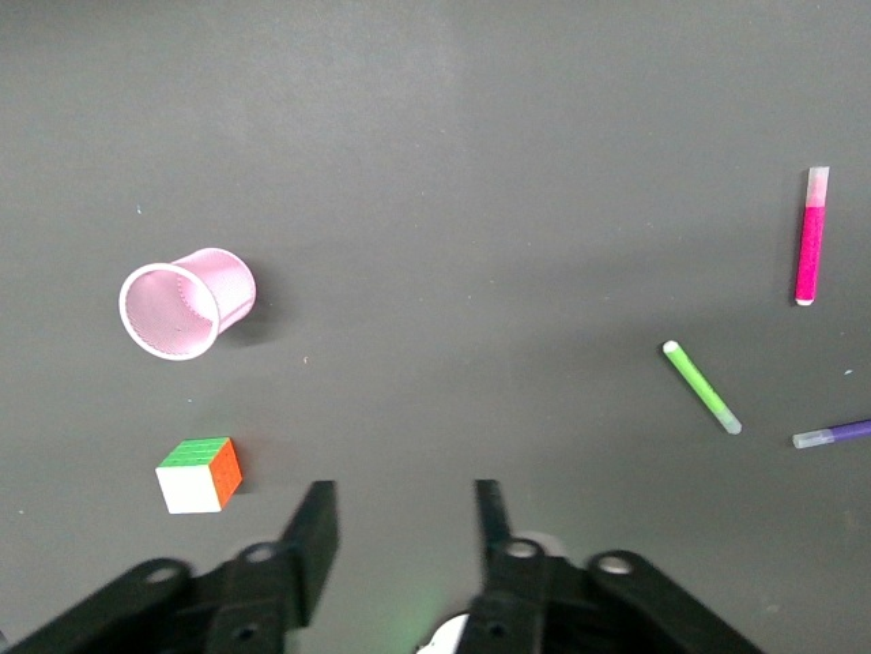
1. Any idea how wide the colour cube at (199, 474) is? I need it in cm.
8.9 cm
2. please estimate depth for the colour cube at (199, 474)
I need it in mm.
568 mm
